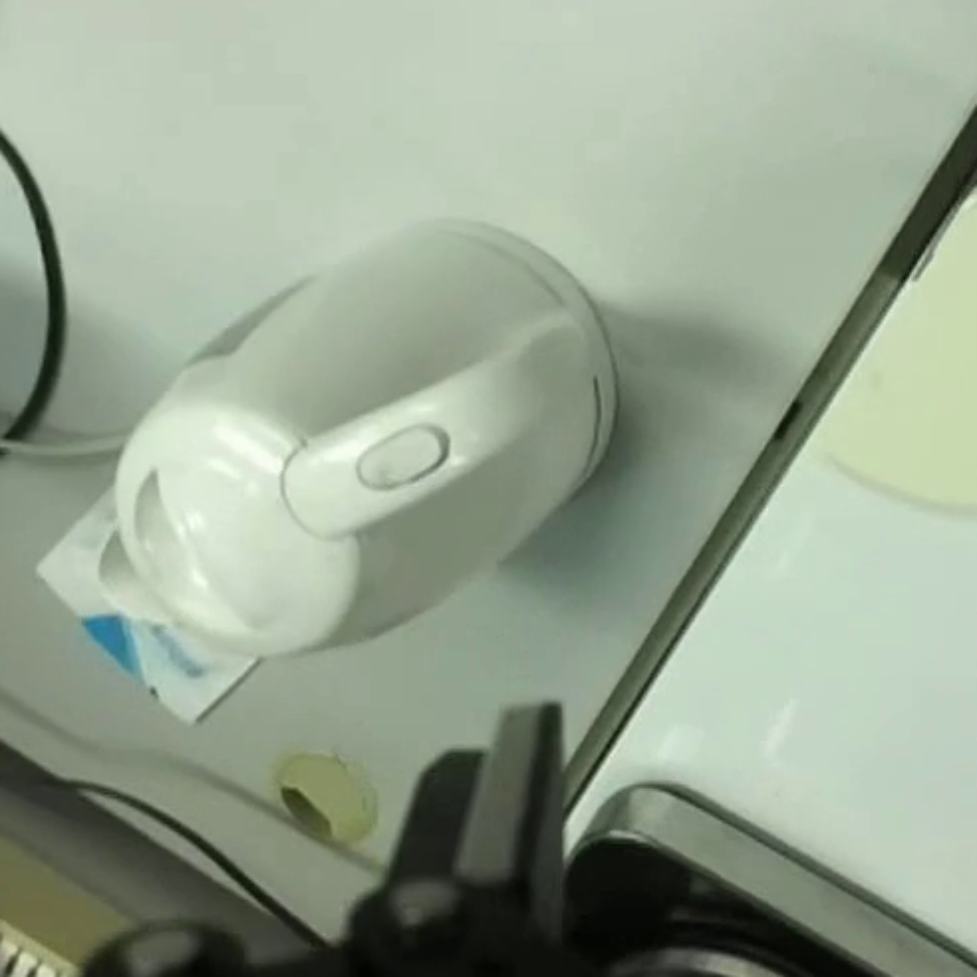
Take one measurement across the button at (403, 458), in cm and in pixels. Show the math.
Physical size ≈ 4.1 cm
Endpoints: (359, 478), (446, 439)
Size in the image = √((446 - 359)² + (478 - 439)²) = 95 px
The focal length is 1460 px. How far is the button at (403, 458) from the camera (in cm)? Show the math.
Distance from the camera = focal length · physical size / size in the image = 1460 · 4.1 / 95 = 63.0 cm
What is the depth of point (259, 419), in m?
0.580
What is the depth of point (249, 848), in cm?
94.9
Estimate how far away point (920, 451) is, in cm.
57.3
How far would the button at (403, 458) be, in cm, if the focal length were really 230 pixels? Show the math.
Distance from the camera = focal length · physical size / size in the image = 230 · 4.1 / 95 = 9.9 cm
